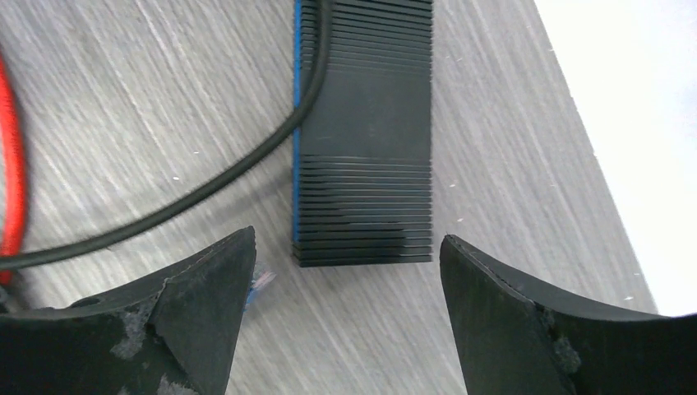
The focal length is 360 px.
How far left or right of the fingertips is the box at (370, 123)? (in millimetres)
Approximately 12 millimetres to the right.
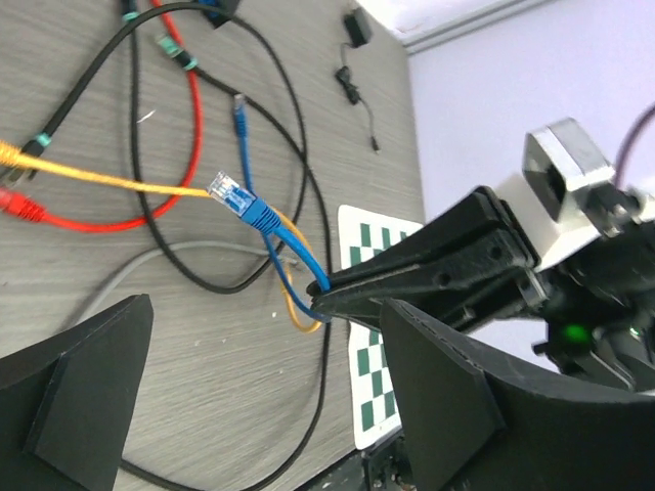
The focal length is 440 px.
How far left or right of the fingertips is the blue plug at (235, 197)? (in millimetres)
Approximately 13 millimetres to the left.
